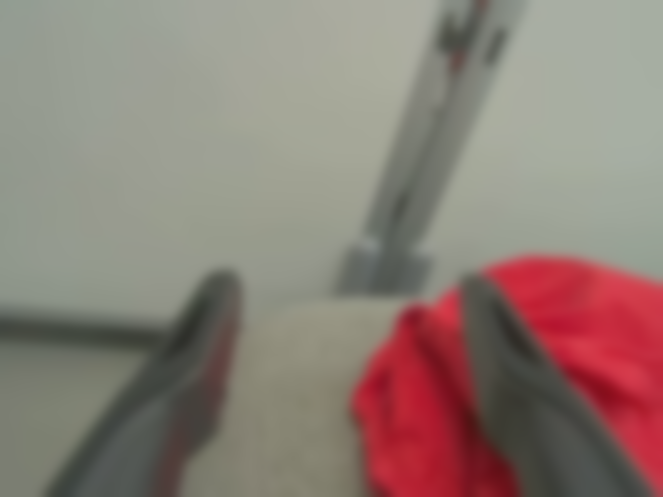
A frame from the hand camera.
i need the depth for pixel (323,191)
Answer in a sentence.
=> In this image, the depth of pixel (323,191) is roughly 24.5 inches.
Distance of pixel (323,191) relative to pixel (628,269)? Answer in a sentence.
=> A string stretched from pixel (628,269) to pixel (323,191) would measure 18.0 inches.
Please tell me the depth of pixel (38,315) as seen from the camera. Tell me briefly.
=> Pixel (38,315) sits 25.9 inches from the camera.
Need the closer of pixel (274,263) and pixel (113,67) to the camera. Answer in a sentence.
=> Of pixel (274,263) and pixel (113,67), the shallower in depth is pixel (113,67).
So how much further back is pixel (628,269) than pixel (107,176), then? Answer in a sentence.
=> The depth of pixel (628,269) minus the depth of pixel (107,176) comes out to 7.7 inches.
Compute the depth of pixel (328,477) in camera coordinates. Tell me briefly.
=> The distance from the camera to pixel (328,477) is 10.5 inches.
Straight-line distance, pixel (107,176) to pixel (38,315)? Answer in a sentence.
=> The segment joining pixel (107,176) and pixel (38,315) has a length of 8.5 inches.
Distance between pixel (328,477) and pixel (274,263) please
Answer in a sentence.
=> Pixel (274,263) lies at a distance from pixel (328,477) of about 16.5 inches.
